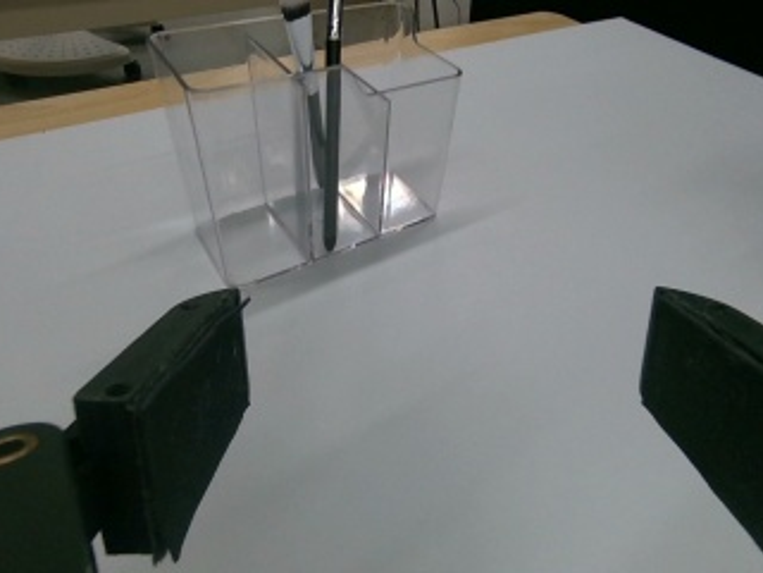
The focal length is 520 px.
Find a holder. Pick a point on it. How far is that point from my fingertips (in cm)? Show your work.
Where the fingertips would meet: pixel (436, 320), depth ≈ 11.4 cm
Holder: pixel (244, 101), depth ≈ 19.2 cm
Ahead = object depth - fingertip depth = 19.2 - 11.4 = 7.8 cm
Right of the fingertips ≈ -6.5 cm
Down from the fingertips ≈ -7.6 cm
Total distance = √(ahead² + right² + down²) = √(7.8² + (-6.5)² + (-7.6)²) = 12.7 cm
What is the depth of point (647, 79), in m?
0.47
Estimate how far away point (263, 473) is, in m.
0.19
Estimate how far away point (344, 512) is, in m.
0.18
